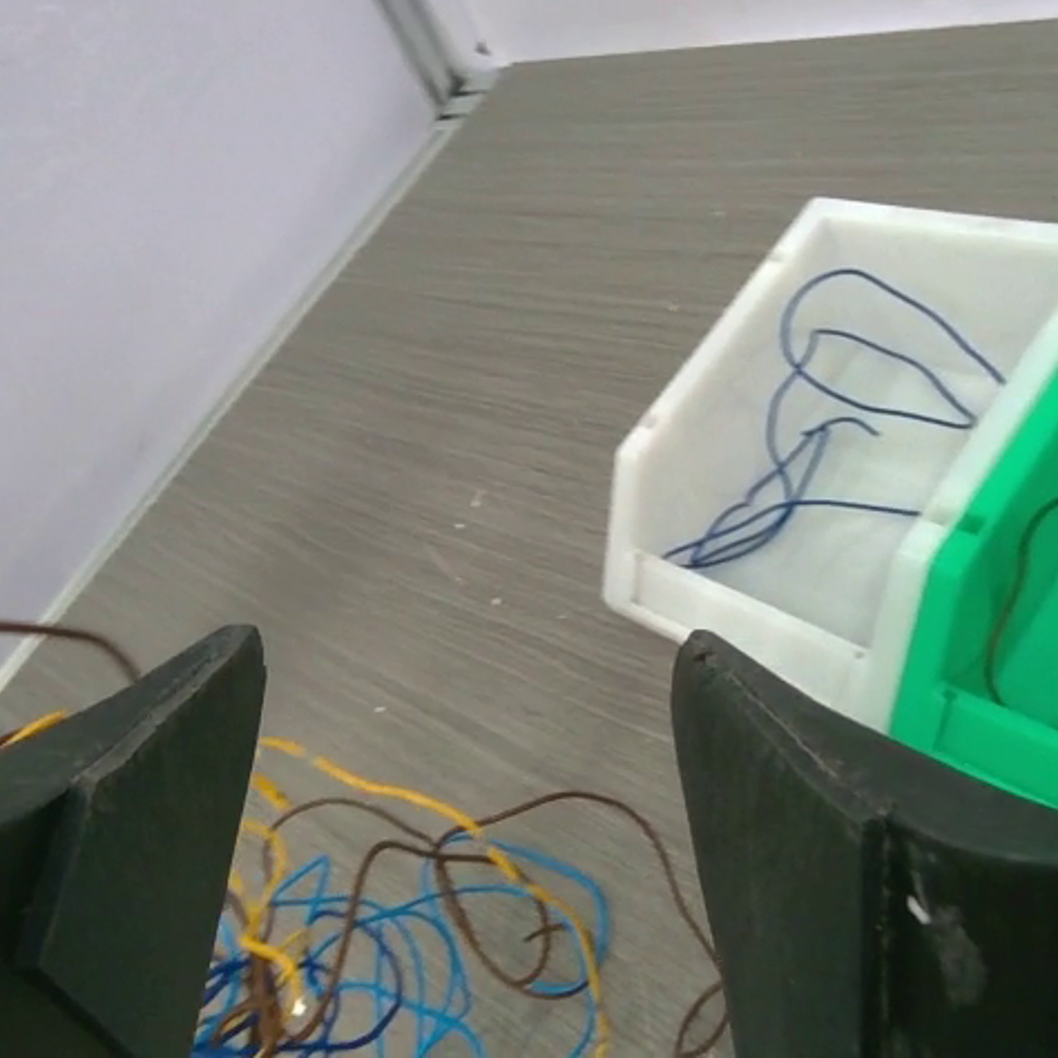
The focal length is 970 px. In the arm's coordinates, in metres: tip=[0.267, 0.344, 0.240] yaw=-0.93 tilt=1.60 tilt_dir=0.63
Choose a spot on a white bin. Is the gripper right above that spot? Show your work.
White bin: pixel (795, 628)
Spot straight below the gripper: (791, 1017)
Offset right in the image ~ 0.035 m
Offset up in the image ~ 0.107 m
Image right, in the arm's axes = (cos(yaw), sin(yaw)) = (cos(-0.93), sin(-0.93)) = (0.598, -0.802)
Image up, in the arm's axes = (-sin(yaw), cos(yaw)) = (0.802, 0.598)
Move = offset right * image right + offset up * image up = 0.035 * (0.598, -0.802) + 0.107 * (0.802, 0.598) = (0.107, 0.036) m
New position = tip + move = (0.267, 0.344) + (0.107, 0.036) = (0.374, 0.380) m
Length of the move = sqrt(0.107**2 + 0.036**2) = 0.113 m
Lined up (within 0.02 m)? 0.113 >= 0.02, so no
